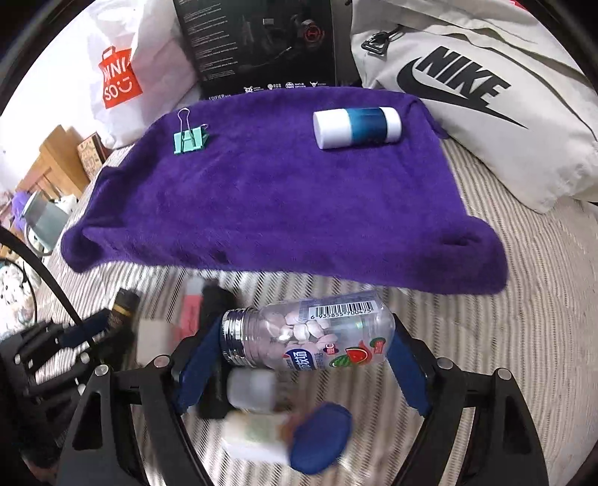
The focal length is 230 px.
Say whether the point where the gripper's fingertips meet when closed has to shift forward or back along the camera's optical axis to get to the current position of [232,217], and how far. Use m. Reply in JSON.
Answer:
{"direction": "forward", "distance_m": 0.039}

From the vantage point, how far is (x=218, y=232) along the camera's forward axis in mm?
120

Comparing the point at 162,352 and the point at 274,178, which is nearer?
the point at 162,352

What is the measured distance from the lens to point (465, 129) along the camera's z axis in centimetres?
16.1

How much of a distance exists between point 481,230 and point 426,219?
0.158 feet

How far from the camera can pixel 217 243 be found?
119 millimetres

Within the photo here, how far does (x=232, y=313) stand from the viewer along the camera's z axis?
0.107 m

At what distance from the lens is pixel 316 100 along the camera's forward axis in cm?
21.4

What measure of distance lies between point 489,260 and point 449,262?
3.5cm

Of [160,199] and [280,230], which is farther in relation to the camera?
[160,199]

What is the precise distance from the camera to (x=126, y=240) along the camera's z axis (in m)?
0.135

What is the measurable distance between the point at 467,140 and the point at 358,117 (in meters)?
0.120

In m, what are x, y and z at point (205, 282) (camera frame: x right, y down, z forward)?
(-0.063, 0.018, 0.136)

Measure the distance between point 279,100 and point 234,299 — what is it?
221 mm

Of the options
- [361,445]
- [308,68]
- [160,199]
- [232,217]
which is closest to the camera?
[361,445]

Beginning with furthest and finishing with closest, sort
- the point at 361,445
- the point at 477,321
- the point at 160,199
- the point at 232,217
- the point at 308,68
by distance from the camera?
the point at 308,68 > the point at 160,199 > the point at 232,217 > the point at 477,321 > the point at 361,445

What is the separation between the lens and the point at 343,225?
153 millimetres

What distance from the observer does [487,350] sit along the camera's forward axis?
102mm

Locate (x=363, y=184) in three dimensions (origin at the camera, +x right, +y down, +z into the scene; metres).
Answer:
(0.046, -0.054, 0.169)

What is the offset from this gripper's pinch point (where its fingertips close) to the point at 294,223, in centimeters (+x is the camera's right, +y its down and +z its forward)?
(-0.8, -5.8, 2.9)

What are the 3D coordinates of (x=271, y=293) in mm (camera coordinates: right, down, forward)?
(-20, 24, 139)

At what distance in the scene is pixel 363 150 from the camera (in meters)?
0.187

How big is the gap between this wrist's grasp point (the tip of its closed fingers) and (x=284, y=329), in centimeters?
3.7

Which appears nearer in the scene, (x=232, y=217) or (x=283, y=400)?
(x=283, y=400)

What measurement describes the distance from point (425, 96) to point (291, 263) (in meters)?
0.219

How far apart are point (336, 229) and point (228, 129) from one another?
191mm

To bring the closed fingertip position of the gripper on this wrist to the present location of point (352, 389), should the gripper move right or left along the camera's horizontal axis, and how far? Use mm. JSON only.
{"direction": "right", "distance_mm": 25}
